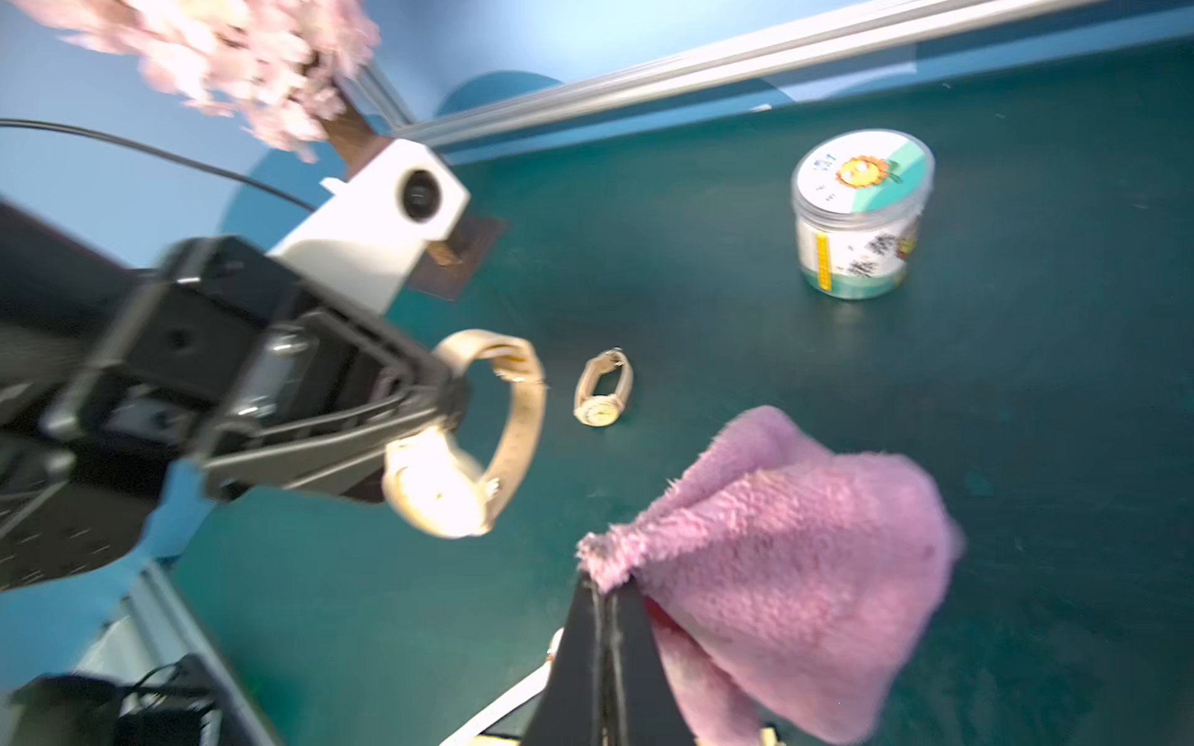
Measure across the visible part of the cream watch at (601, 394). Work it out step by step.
Physical size ≈ 7.5 cm
Edge pixels: (592, 425), (615, 347)
Size in pixels = √((615 - 592)² + (425 - 347)²) = 81 px
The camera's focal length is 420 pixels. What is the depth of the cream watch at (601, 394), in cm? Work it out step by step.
Distance = focal length × physical size / size in pixels = 420 × 7.5 / 81 = 38.9 cm
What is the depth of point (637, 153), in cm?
60.1
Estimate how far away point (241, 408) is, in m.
0.136
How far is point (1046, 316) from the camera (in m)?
0.285
